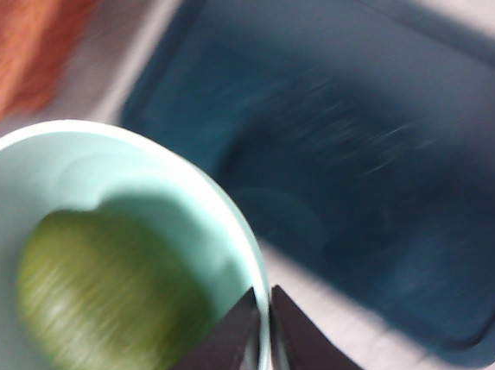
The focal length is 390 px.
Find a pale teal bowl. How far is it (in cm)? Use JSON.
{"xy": [46, 167], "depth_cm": 13.2}
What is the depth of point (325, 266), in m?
0.228
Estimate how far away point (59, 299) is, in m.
0.126
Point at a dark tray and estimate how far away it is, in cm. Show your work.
Location: (363, 127)
Edges: (290, 255), (447, 22)
Span in pixels = √((447 − 290)² + (255 − 22)²) = 281 px
Real span ≈ 15.8 cm
Depth = focal length × real span / span in pixels = 390 × 15.8 / 281 = 21.9 cm
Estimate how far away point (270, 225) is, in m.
0.236
